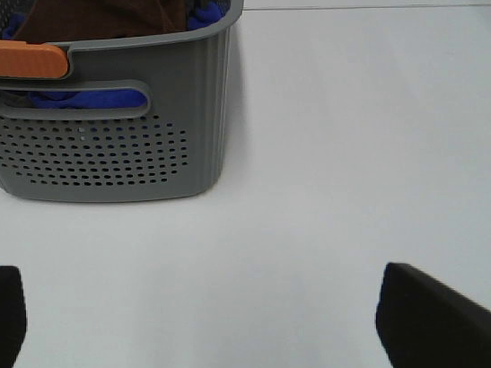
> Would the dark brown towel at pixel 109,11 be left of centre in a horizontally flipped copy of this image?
no
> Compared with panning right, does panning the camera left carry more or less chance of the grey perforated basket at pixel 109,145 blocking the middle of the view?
more
